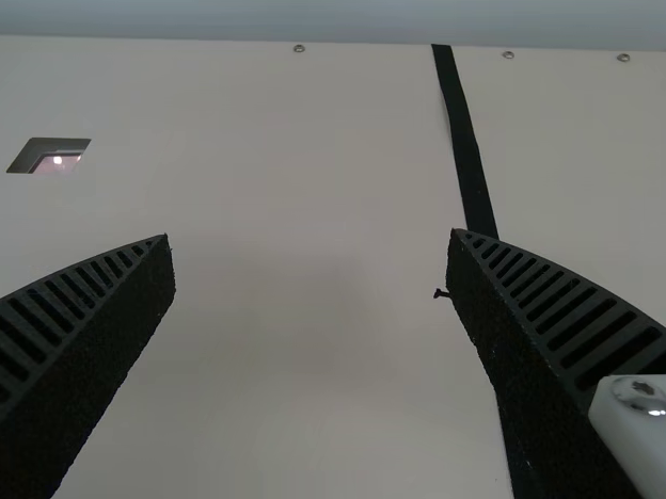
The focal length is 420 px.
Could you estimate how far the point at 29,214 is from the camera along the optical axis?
0.352 m

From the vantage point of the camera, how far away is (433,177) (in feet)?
1.227

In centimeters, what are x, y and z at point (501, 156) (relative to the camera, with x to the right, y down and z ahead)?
(15.8, -8.8, 39.0)

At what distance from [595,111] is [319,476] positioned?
0.439 metres

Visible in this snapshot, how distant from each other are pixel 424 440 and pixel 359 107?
32.4 cm

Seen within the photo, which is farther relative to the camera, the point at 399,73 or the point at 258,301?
the point at 399,73

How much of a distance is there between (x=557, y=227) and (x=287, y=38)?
42.2 cm

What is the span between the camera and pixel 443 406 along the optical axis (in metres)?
0.256

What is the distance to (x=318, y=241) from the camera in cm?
33.2

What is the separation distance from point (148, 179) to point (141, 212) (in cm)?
4.0

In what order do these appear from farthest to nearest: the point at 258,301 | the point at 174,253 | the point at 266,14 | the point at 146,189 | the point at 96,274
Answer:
the point at 266,14 → the point at 146,189 → the point at 174,253 → the point at 258,301 → the point at 96,274

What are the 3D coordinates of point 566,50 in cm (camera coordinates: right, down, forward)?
(28.6, -24.4, 50.5)

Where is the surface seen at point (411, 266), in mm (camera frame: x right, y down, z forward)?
(59, 12, 318)

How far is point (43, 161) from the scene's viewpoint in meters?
0.391

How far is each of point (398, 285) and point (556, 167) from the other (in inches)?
7.95

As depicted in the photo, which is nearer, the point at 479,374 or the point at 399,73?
the point at 479,374

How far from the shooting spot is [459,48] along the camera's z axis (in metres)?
0.504

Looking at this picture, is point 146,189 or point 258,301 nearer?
point 258,301

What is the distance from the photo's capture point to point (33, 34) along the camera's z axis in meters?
0.569

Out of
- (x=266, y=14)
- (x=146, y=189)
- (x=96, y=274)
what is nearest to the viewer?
(x=96, y=274)

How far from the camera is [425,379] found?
10.50 inches

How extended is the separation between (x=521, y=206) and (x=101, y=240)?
34.6 centimetres

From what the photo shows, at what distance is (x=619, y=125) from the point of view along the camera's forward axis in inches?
16.52
